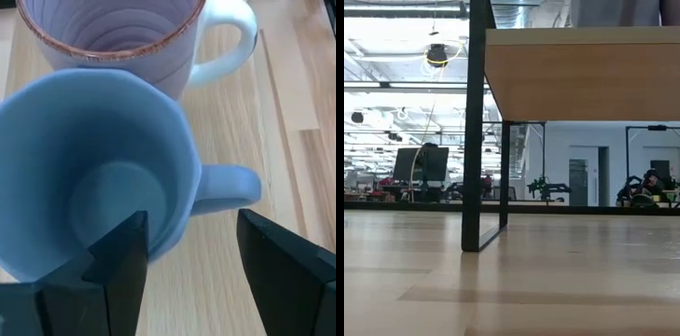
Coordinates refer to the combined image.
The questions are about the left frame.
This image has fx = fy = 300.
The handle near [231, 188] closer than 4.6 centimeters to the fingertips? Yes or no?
yes
